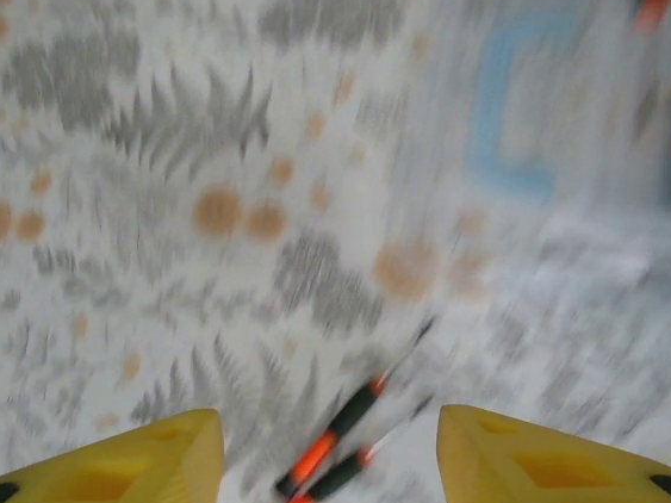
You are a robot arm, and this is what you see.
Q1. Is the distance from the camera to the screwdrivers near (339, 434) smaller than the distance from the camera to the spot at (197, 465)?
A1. no

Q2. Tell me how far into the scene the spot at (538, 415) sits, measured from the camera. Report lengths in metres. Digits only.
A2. 0.271

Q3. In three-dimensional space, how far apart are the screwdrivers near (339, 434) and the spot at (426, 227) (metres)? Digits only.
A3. 0.143

